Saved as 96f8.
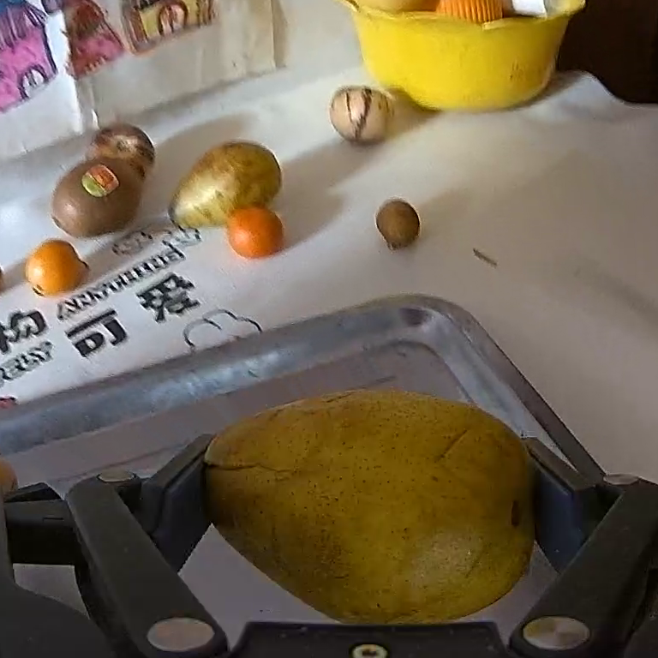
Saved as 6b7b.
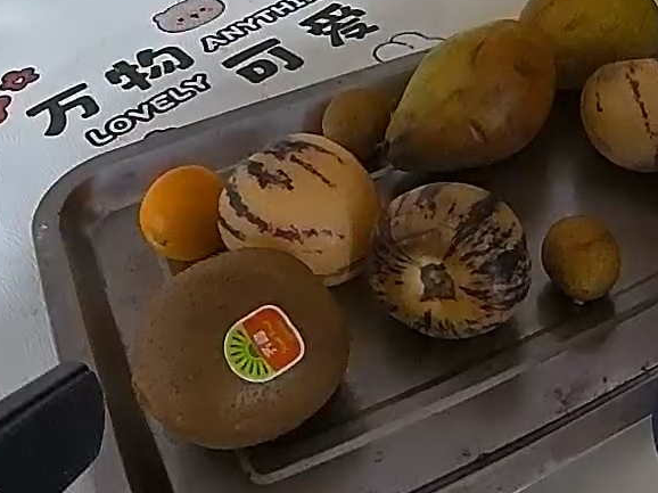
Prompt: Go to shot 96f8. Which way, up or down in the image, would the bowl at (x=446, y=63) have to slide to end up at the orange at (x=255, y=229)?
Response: Down

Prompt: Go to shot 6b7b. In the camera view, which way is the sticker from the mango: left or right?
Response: Left

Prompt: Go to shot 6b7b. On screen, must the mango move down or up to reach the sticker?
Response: Down

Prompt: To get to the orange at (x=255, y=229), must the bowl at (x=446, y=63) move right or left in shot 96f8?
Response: Left

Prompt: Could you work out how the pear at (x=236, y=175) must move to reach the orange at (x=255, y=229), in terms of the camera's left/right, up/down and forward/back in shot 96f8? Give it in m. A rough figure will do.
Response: 0.01 m right; 0.03 m down; 0.01 m back

